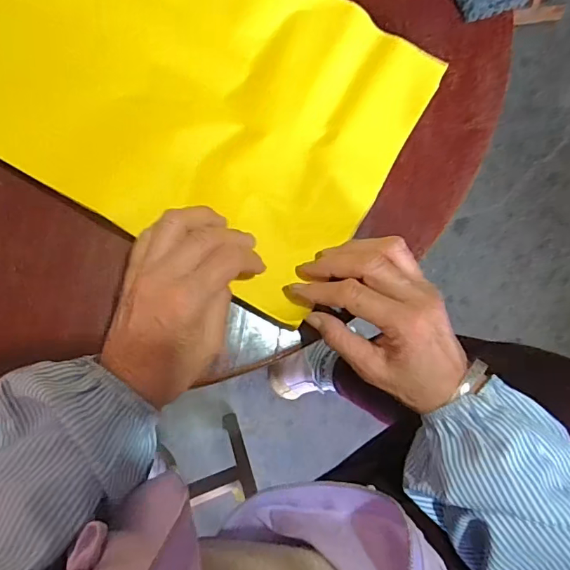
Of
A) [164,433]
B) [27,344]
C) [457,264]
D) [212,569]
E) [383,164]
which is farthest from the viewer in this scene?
[457,264]

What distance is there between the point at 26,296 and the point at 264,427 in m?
0.599

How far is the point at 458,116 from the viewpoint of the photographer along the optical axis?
45.4cm

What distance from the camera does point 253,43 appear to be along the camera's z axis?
39.9cm

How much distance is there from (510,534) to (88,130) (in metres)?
0.423

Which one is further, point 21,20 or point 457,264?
point 457,264

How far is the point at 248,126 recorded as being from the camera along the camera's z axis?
1.280 feet

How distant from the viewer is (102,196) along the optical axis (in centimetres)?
36.4

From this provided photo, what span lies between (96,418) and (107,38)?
30.1 centimetres

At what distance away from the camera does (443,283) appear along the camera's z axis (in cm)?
94.5

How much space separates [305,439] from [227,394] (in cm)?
16.8

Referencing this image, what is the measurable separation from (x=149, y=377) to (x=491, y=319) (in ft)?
2.810

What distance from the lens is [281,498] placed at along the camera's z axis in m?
0.311

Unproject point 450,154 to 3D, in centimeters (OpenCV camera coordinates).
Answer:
(14.9, -11.8, 44.6)

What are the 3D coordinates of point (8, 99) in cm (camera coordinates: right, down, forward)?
(-21.7, -14.4, 35.5)

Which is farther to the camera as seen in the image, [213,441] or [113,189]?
[213,441]

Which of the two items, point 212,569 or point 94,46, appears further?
point 94,46

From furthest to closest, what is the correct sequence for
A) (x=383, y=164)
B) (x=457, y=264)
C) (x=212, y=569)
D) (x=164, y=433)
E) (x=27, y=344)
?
(x=457, y=264) > (x=164, y=433) > (x=383, y=164) > (x=27, y=344) > (x=212, y=569)

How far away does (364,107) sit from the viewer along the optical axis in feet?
1.345

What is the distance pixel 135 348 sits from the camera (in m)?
0.296

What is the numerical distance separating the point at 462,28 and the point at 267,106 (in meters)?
0.216

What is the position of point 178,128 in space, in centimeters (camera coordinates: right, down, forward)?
(-8.9, -12.7, 38.3)

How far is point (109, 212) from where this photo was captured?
36.1 cm
